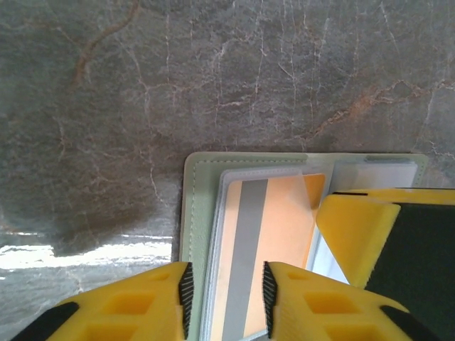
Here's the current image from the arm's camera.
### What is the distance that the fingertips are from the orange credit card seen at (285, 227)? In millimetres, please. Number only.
47

